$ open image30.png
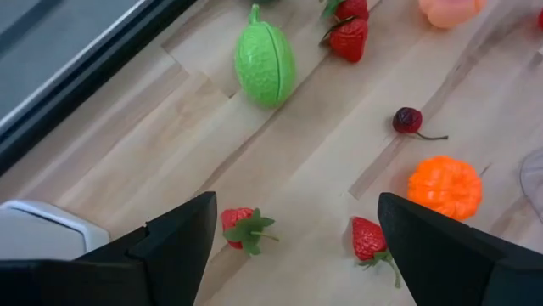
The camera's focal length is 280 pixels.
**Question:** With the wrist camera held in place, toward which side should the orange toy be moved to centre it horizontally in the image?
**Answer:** Left.

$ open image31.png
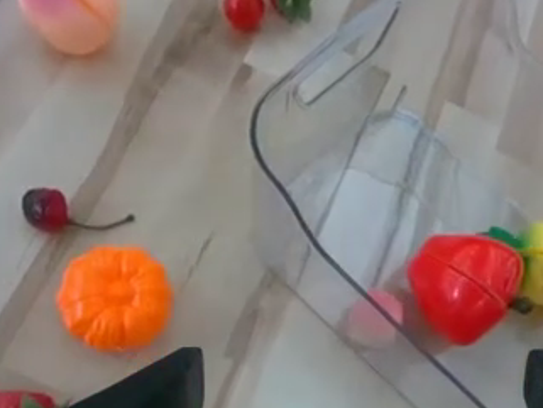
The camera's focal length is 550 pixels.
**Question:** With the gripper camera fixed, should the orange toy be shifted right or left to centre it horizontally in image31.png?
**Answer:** Right.

